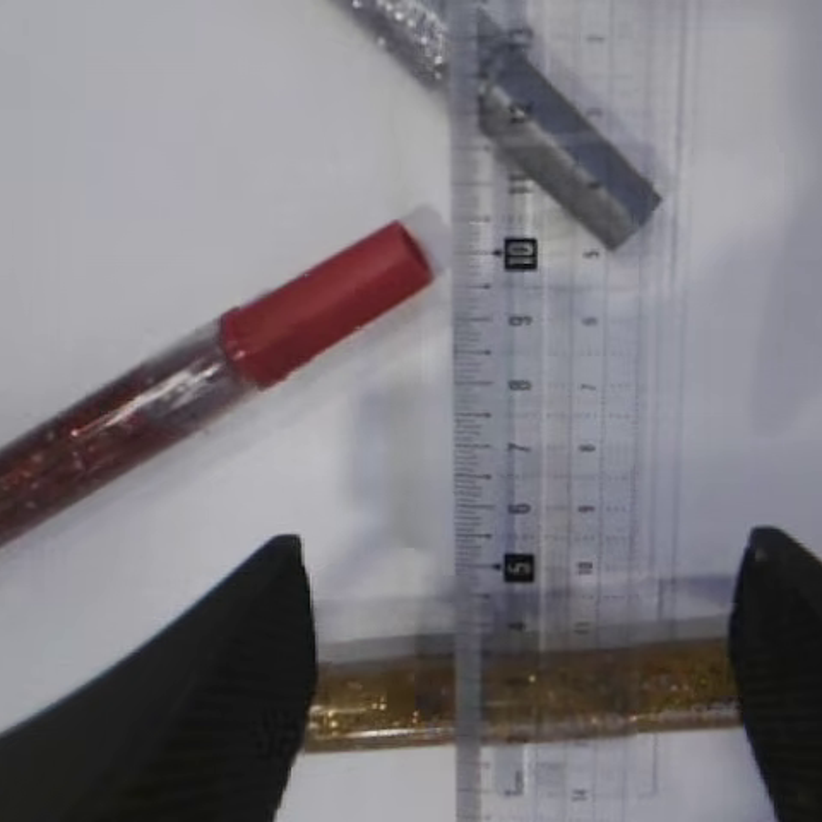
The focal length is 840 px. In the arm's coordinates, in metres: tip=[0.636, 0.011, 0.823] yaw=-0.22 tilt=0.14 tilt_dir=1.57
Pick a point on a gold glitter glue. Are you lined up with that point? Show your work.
Gold glitter glue: at (661, 685)
Where the gripper would land: (520, 508)
Gap right in the picture ≈ 0.024 m
Gap up in the picture ≈ -0.033 m
Picture right, in the arm's axes = (cos(yaw), sin(yaw)) = (cos(-0.22), sin(-0.22)) = (0.976, -0.218)
Picture up, in the arm's axes = (-sin(yaw), cos(yaw)) = (0.218, 0.976)
Move = gap right × picture right + gap up × picture up = 0.024 × (0.976, -0.218) + (-0.033) × (0.218, 0.976) = (0.016, -0.037) m
New position = tip + move = (0.636, 0.011) + (0.016, -0.037) = (0.652, -0.026) m
Length of the move = √(0.016² + (-0.037)²) = 0.040 m
Lined up (within 0.02 m)? 0.040 ≥ 0.02, so no
